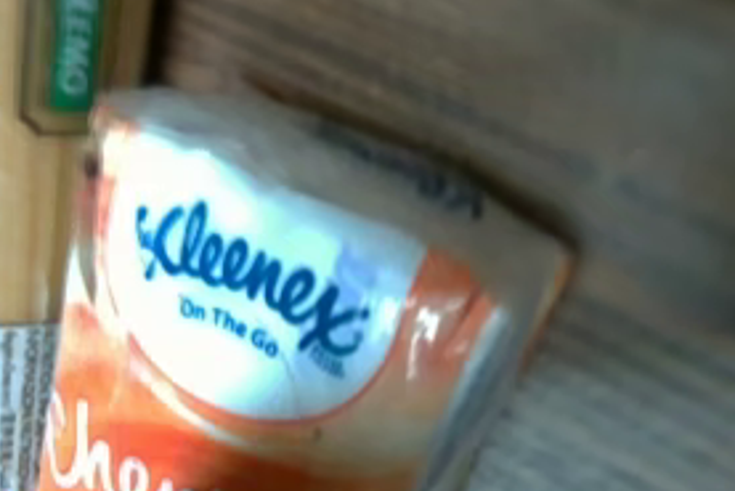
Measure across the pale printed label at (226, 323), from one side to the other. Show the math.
Actual size ≈ 2.5 cm
Edge pixels: (197, 397), (282, 188)
Size in the image = √((282 - 197)² + (397 - 188)²) = 226 px
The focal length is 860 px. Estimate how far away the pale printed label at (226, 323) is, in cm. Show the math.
Depth = focal length · actual size / size in the image = 860 · 2.5 / 226 = 9.5 cm
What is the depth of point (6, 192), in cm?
10.4
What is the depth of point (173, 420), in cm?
9.5
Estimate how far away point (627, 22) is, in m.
0.09
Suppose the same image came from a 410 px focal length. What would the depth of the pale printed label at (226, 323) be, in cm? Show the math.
Depth = focal length · actual size / size in the image = 410 · 2.5 / 226 = 4.5 cm
